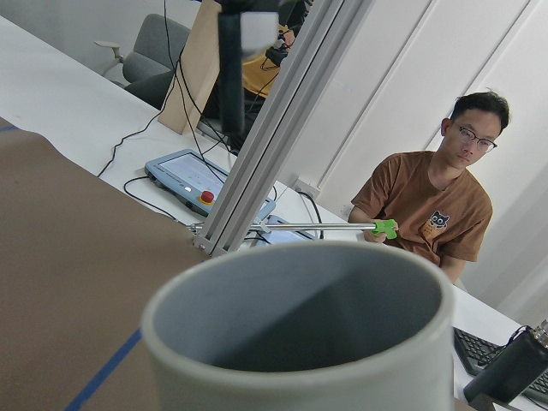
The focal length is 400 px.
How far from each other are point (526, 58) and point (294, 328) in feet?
8.11

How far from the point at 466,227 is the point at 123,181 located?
4.027ft

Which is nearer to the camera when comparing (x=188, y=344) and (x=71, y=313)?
(x=188, y=344)

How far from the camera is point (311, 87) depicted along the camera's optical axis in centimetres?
49.6

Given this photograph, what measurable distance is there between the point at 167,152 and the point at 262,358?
1.02 meters

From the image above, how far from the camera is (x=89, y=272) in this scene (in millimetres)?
480

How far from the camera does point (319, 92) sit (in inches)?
19.49

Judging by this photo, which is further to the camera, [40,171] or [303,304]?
[40,171]

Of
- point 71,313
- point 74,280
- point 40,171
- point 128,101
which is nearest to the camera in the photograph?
point 71,313

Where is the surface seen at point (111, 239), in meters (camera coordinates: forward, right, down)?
(0.549, -0.226, 0.049)

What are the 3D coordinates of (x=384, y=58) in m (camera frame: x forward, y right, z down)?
(2.238, 0.616, -0.823)

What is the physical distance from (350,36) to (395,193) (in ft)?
3.73

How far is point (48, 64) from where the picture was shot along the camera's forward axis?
4.067 ft

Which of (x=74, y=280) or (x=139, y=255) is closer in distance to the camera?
(x=74, y=280)

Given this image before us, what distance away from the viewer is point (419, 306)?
12.4cm

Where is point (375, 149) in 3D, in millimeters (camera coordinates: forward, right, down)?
(2416, 612, -334)

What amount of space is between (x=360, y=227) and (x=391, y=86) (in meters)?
1.45

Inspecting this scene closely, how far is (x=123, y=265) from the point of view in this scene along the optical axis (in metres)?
0.52

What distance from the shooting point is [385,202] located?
5.077 feet

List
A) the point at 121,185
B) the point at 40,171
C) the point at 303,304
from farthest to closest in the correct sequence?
1. the point at 121,185
2. the point at 40,171
3. the point at 303,304

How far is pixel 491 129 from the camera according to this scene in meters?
1.34

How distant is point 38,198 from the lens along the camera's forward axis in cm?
54.8

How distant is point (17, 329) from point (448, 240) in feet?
4.84
